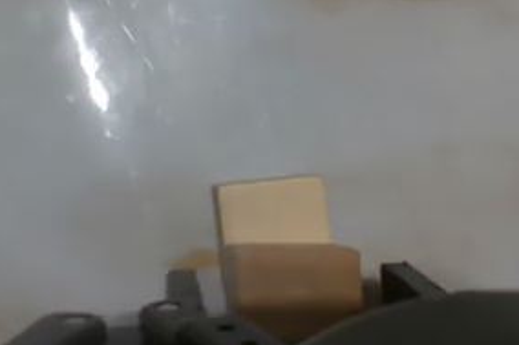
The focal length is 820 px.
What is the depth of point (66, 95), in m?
0.260
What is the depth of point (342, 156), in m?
0.258
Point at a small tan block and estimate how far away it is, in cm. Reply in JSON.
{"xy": [271, 210], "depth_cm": 24.6}
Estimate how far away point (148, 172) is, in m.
0.257
